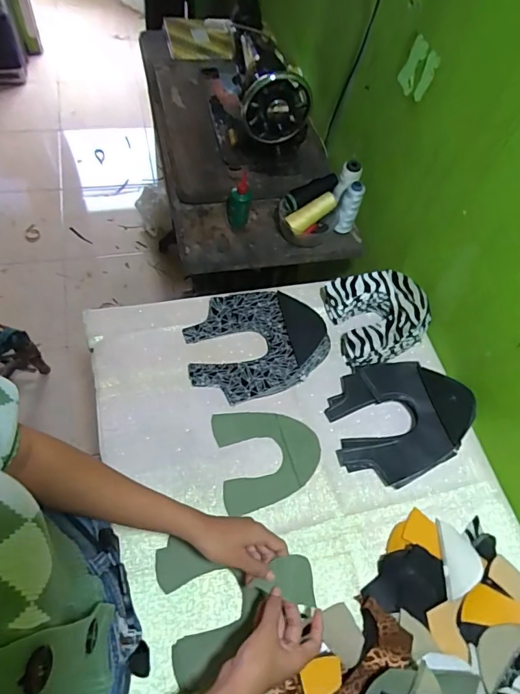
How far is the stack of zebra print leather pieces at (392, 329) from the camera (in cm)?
79.7
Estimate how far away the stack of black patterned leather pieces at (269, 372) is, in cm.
76.2
